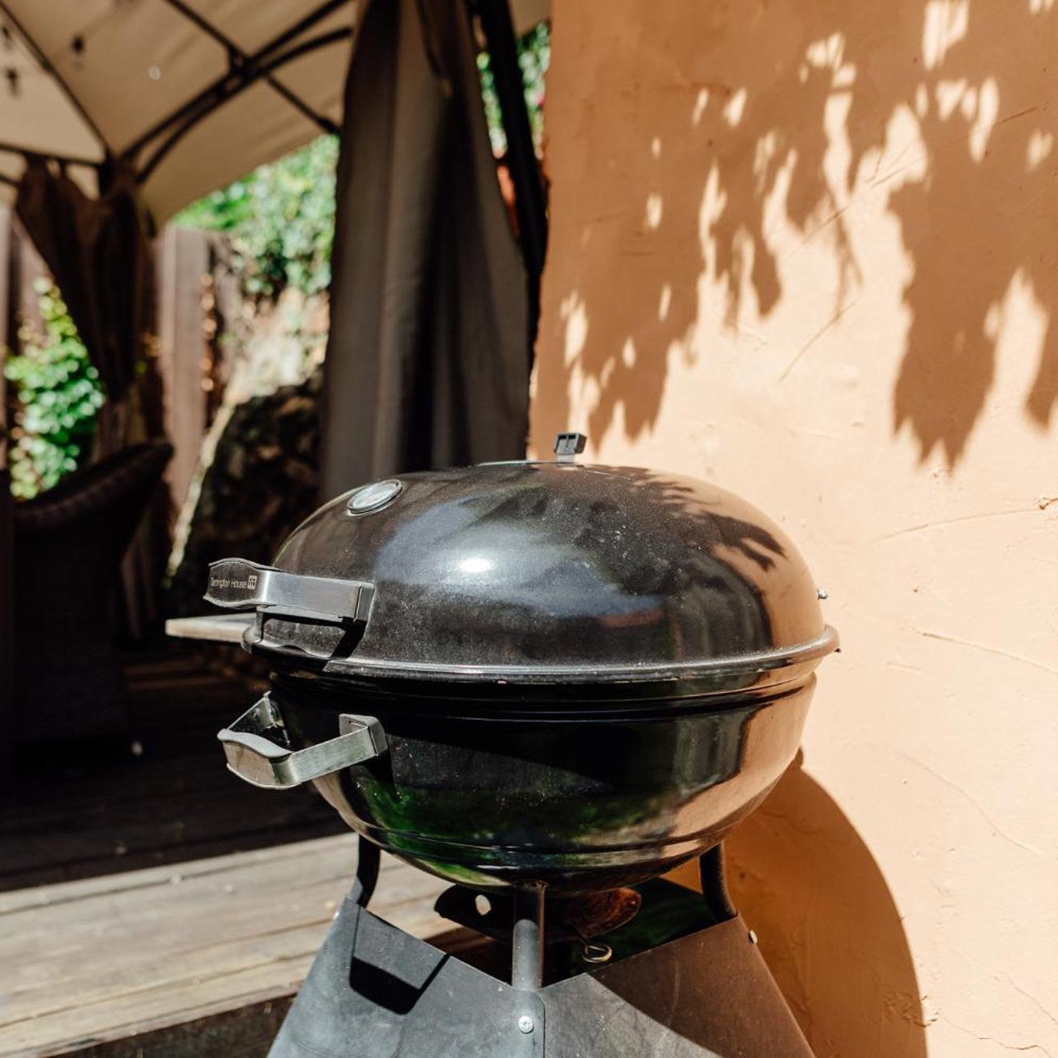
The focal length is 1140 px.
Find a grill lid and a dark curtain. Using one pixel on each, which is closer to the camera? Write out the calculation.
Grill lid: pixel (536, 582), depth ~ 113.6 cm
Dark curtain: pixel (110, 342), depth ~ 368.2 cm
Compare the depths: 113.6 < 368.2
Closer: grill lid
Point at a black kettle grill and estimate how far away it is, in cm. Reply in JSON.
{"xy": [531, 744], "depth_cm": 114.0}
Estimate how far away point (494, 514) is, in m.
1.173
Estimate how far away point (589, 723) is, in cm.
113.6
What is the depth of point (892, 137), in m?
1.379
